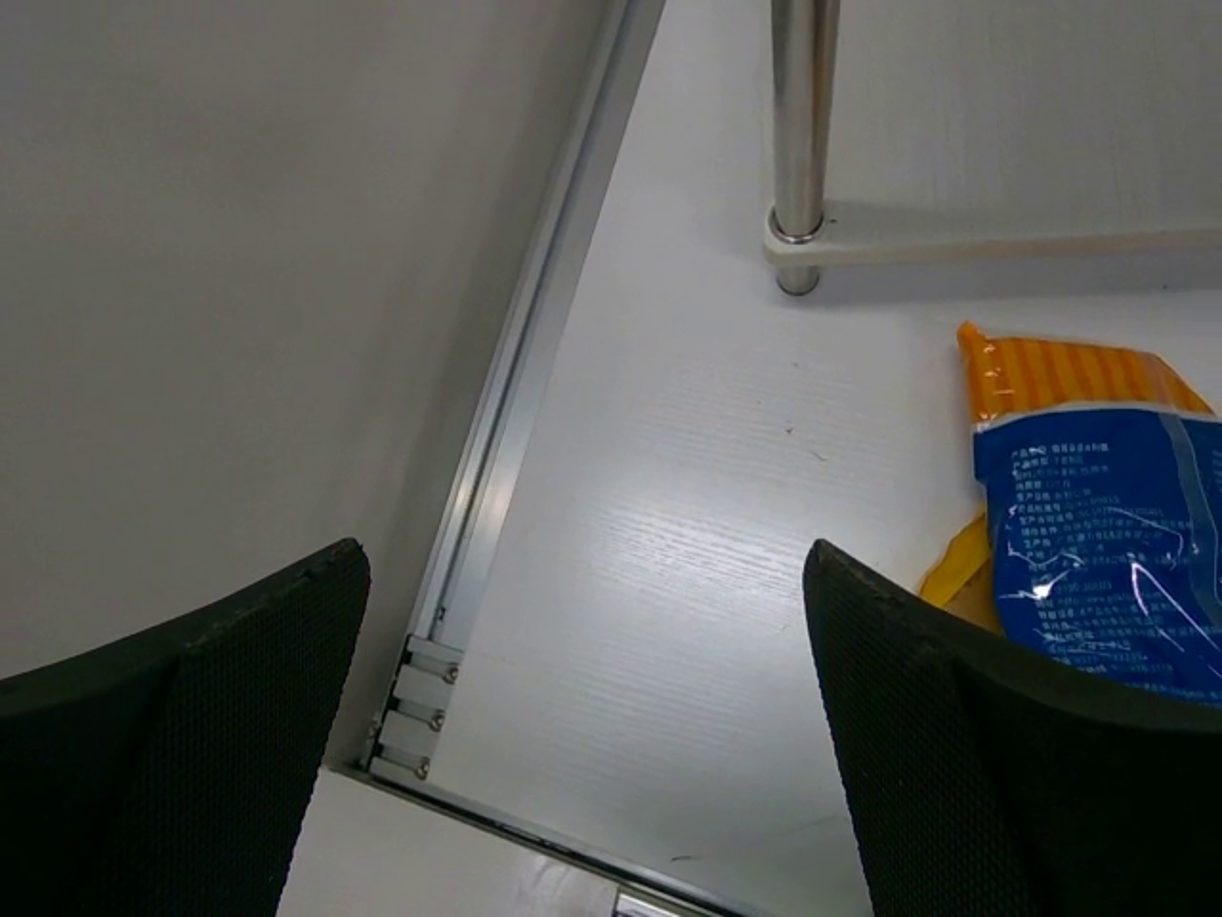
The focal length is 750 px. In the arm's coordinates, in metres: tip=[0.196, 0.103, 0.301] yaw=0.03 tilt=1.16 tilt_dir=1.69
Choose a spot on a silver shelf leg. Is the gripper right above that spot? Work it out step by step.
Silver shelf leg: pixel (804, 27)
Going straight down, the gripper lands at: (711, 630)
Offset right in the image ≈ 0.058 m
Offset up in the image ≈ 0.199 m
Image right, in the arm's axes = (cos(yaw), sin(yaw)) = (cos(0.03), sin(0.03)) = (1.000, 0.030)
Image up, in the arm's axes = (-sin(yaw), cos(yaw)) = (-0.030, 1.000)
Move = offset right * image right + offset up * image up = 0.058 * (1.000, 0.030) + 0.199 * (-0.030, 1.000) = (0.052, 0.201) m
New position = tip + move = (0.196, 0.103) + (0.052, 0.201) = (0.248, 0.304) m
Distance to move = sqrt(0.052^2 + 0.201^2) = 0.208 m
Lined up (within 0.02 m)? 0.208 >= 0.02, so no
